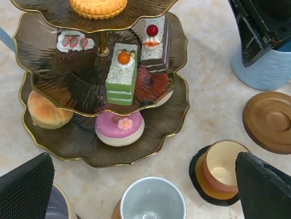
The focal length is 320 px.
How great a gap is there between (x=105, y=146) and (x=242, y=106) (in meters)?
0.232

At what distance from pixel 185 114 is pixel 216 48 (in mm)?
190

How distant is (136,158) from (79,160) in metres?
0.087

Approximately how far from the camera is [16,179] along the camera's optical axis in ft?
0.350

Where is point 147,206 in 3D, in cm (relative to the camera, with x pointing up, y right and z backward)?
(-11.9, 0.3, -38.2)

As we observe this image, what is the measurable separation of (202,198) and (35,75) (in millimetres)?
264

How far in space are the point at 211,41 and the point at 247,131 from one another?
0.197m

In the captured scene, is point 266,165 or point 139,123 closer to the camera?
point 266,165

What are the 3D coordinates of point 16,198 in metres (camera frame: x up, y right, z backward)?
(-0.030, -0.043, -0.104)

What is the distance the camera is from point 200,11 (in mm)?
640

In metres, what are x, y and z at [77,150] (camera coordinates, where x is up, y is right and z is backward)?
(-0.056, -0.092, -0.425)

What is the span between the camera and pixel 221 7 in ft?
2.137

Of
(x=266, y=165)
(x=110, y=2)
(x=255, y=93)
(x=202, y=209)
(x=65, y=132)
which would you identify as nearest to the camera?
(x=266, y=165)

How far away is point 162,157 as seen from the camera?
1.489ft

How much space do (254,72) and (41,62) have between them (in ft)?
1.089

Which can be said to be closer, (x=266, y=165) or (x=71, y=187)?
(x=266, y=165)

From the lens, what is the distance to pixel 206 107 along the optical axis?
19.99 inches

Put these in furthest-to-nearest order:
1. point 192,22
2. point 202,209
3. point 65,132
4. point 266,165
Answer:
1. point 192,22
2. point 65,132
3. point 202,209
4. point 266,165

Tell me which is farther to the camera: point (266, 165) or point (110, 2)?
point (110, 2)

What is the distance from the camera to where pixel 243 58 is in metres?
0.487

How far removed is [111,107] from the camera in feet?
1.138

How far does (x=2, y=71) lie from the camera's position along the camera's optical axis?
52.7 centimetres

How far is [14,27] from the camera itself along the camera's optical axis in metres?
0.587
